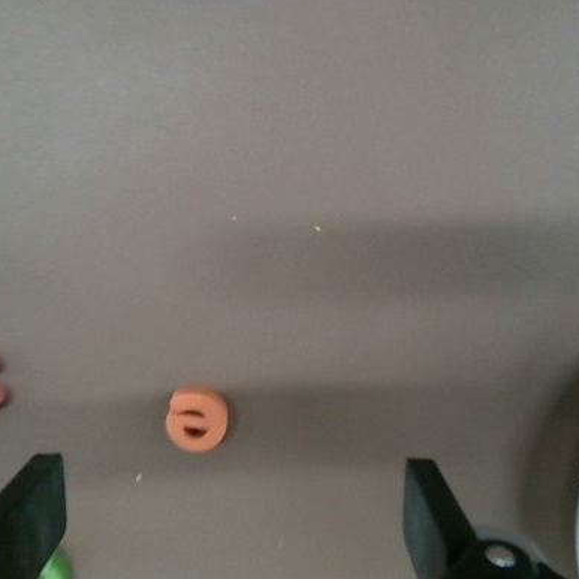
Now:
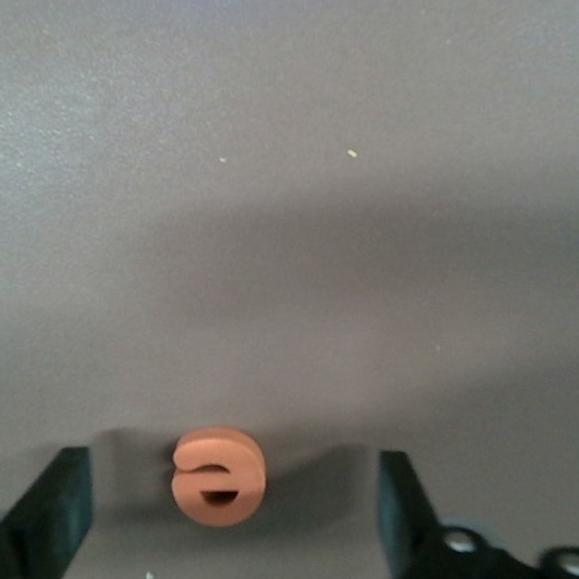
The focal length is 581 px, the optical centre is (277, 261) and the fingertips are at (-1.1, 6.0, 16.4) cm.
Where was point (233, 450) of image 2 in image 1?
[208, 403]
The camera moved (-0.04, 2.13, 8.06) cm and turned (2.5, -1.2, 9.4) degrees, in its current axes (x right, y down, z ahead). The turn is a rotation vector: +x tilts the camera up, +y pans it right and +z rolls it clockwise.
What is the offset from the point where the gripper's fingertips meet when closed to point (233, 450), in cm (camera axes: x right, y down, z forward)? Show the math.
In image 1: (208, 403)
Lens distortion: small, but there's too little parallax to triangulate reliably
Depth ~ 15.5 cm
Right of the camera = (x - centre x) * depth / focal length = (233 - 277) * 15.5 / 581 = -1.2 cm
Down from the camera = (y - centre y) * depth / focal length = (450 - 261) * 15.5 / 581 = 5.0 cm
From the fingertips = (right, down, depth) - fingertips = (-1.2, 5.0, 15.5) - (-1.1, 6.0, 16.4) = (-0.1, -1.0, -0.9) cm
Between the fingers? yes
